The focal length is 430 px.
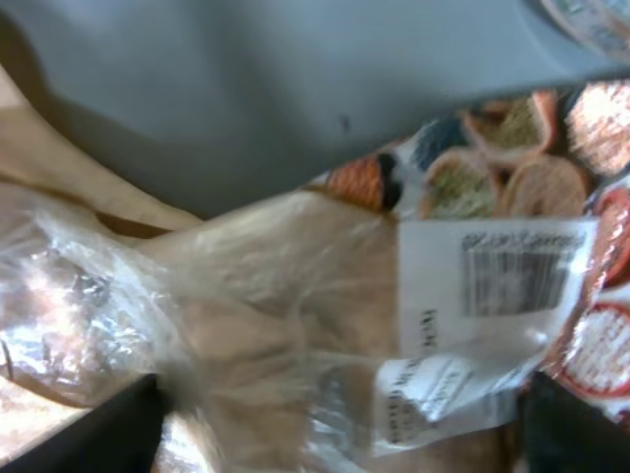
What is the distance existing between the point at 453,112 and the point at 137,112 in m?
0.07

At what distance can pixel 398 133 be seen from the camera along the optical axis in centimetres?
9.2

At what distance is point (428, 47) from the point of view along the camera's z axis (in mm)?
85

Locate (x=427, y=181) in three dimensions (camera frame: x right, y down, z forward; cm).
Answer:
(2.3, -1.1, 8.8)

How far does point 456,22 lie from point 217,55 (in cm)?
5.1

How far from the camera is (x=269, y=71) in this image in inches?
3.69

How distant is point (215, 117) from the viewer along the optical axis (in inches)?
3.94

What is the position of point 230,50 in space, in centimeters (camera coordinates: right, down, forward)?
(-1.9, -4.1, 9.4)

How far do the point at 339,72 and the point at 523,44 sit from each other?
37 mm

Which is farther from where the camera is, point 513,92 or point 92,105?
point 92,105

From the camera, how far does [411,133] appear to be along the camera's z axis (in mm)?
91

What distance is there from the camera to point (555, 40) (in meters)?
0.08

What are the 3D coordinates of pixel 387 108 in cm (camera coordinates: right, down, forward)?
(1.6, -2.7, 9.1)

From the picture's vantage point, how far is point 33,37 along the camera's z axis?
10.2 centimetres

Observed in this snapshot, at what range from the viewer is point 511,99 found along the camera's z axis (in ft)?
0.28

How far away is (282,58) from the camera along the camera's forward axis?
0.09m

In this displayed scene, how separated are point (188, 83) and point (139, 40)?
0.01 meters

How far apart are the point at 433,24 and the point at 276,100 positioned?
36mm
